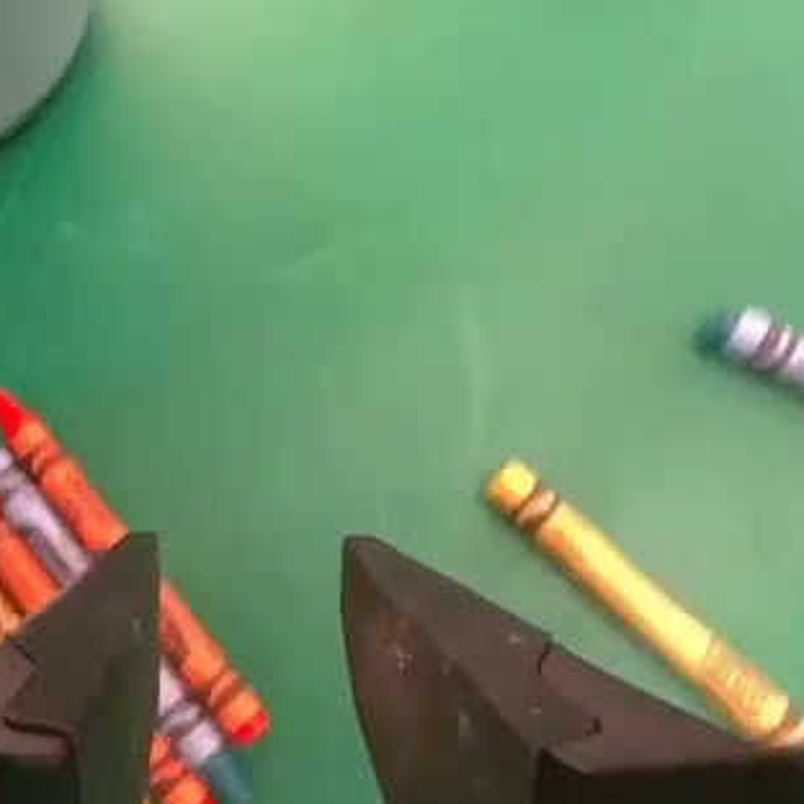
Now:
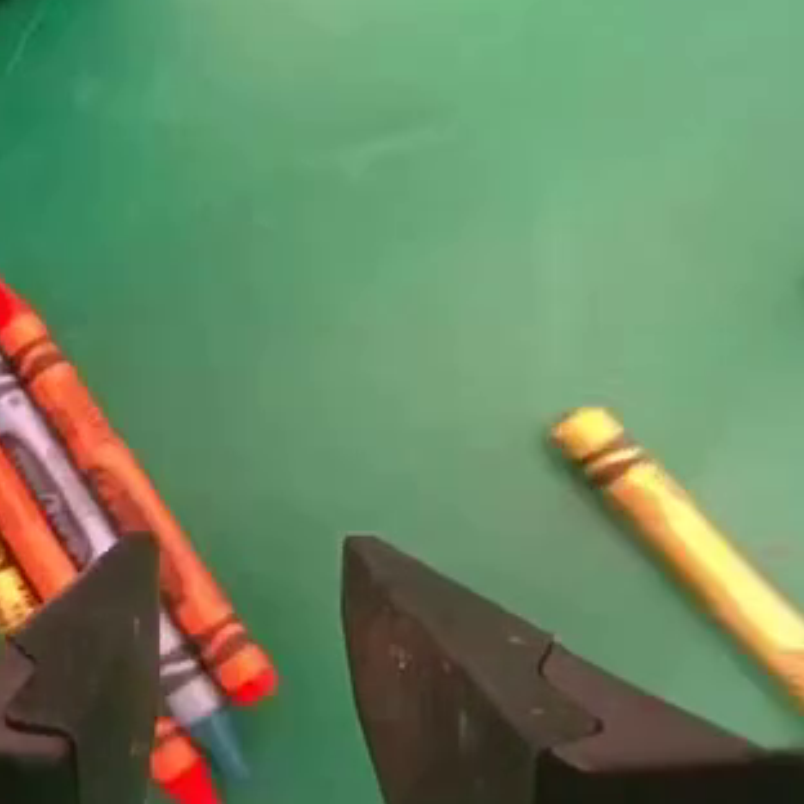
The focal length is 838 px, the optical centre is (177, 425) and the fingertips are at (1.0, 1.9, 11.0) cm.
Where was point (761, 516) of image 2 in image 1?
[668, 549]
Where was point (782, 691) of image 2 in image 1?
[706, 702]
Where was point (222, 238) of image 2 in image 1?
[194, 346]
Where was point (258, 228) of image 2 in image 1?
[223, 335]
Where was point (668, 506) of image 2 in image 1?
[587, 545]
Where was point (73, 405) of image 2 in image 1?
[78, 496]
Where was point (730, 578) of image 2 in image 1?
[646, 605]
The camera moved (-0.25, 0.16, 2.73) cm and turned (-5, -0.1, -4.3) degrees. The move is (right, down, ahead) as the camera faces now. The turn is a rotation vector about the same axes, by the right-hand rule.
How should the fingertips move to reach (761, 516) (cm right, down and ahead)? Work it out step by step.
Same point in image 1: (668, 549)
Lens distortion: small
Corrected for the turn = (668, 549) rotated by (5, 0.1, 4.3) degrees = (657, 511)
Disparity in x = 657 - 761 = -104 px
Pixels from centre = 657 - 177 = 480 px
Depth = (focal length * move right - pixels from centre * move ahead) / disparity = (838 * (-0.25) - 480 * 2.73) / (-104) = (-209.5 - 1310.4) / (-104) = -1519.9 / (-104) = 14.6 cm
Right of the camera = (x - centre x) * depth / focal length = (761 - 177) * 14.6 / 838 = 10.2 cm
Down from the camera = (y - centre y) * depth / focal length = (516 - 425) * 14.6 / 838 = 1.6 cm
From the fingertips = (right, down, depth) - fingertips = (10.2, 1.6, 14.6) - (1.0, 1.9, 11.0) = (9.2, -0.3, 3.6) cm
Between the fingers? no
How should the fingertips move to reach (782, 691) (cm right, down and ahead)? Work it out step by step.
Same point in image 1: (706, 702)
Lens distortion: small
Corrected for the turn = (706, 702) rotated by (5, 0.1, 4.3) degrees = (675, 661)
Disparity in x = 675 - 782 = -107 px
Pixels from centre = 675 - 177 = 498 px
Depth = (focal length * move right - pixels from centre * move ahead) / disparity = (838 * (-0.25) - 498 * 2.73) / (-107) = (-209.5 - 1359.54) / (-107) = -1569.04 / (-107) = 14.7 cm
Right of the camera ≈ 10.8 cm
Down from the camera ≈ 4.8 cm
From the fingertips = (right, down, depth) - fingertips = (10.8, 4.8, 14.7) - (1.0, 1.9, 11.0) = (9.8, 2.9, 3.7) cm
Between the fingers? no
